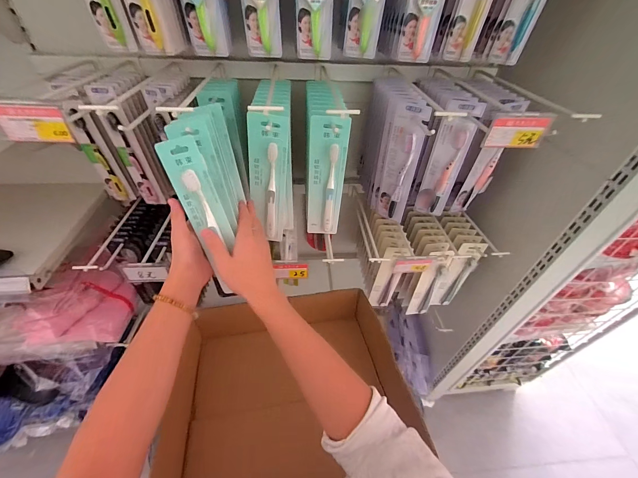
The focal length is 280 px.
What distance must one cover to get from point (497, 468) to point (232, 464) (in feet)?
3.199

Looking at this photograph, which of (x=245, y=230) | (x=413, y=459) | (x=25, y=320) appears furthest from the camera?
(x=25, y=320)

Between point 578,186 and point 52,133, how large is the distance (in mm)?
758

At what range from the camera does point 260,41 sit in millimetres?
425

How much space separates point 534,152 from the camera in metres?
0.584

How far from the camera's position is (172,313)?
1.184 ft

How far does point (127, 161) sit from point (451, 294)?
0.790 m

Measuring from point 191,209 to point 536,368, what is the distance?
47.60 inches

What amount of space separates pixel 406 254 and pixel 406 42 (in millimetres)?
374

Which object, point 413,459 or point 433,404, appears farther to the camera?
point 433,404

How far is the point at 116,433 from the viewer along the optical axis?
286 millimetres

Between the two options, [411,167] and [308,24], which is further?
[411,167]

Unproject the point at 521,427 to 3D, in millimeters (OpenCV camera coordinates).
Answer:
(778, 727, 1071)

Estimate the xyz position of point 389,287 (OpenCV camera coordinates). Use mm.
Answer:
(180, 125, 709)

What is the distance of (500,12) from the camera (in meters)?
0.420

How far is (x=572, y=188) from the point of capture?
1.588 feet

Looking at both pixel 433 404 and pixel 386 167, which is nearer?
pixel 386 167

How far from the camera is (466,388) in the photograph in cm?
103.5

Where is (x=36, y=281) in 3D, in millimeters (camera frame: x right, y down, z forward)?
(-514, 77, 508)

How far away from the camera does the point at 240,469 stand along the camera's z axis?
50.6 centimetres

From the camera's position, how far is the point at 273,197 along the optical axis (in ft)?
1.546

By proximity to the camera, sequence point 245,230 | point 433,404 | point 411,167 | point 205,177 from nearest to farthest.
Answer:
point 205,177 < point 245,230 < point 411,167 < point 433,404

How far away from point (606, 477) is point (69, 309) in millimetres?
1701
